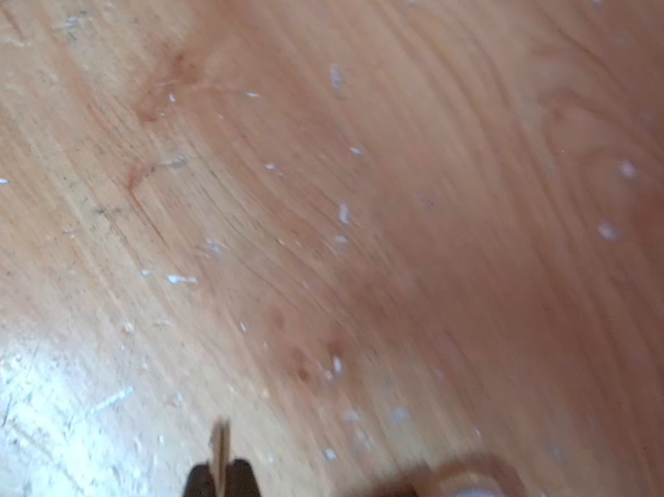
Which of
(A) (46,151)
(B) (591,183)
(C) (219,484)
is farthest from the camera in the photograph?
(B) (591,183)

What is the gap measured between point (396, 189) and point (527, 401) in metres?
0.067

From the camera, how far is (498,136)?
16.5 centimetres

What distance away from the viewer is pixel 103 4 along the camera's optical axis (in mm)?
150

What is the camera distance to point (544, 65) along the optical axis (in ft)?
0.547

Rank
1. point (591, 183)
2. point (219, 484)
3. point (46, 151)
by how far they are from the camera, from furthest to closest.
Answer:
1. point (591, 183)
2. point (46, 151)
3. point (219, 484)

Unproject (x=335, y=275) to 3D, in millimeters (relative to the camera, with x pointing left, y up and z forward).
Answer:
(1, -7, 160)

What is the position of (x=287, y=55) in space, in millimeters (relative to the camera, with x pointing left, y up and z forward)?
(15, 57, 157)

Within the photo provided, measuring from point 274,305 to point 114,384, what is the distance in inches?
2.16

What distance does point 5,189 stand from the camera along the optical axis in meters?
0.147

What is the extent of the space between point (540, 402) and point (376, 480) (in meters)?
0.051

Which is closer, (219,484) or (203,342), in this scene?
(219,484)

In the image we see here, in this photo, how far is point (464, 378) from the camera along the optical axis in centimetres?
16.5

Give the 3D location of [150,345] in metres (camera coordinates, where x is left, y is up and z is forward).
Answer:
(0.057, -0.028, 0.154)

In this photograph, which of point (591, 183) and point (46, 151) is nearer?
point (46, 151)

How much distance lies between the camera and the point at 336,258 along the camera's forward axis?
0.160m

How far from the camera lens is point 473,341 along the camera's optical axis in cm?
16.5

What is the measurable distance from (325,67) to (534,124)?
0.064 m

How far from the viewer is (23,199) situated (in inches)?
5.83

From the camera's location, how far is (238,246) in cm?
15.7

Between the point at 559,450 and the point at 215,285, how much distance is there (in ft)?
0.353

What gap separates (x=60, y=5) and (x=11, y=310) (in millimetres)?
95

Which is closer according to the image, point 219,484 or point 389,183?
point 219,484
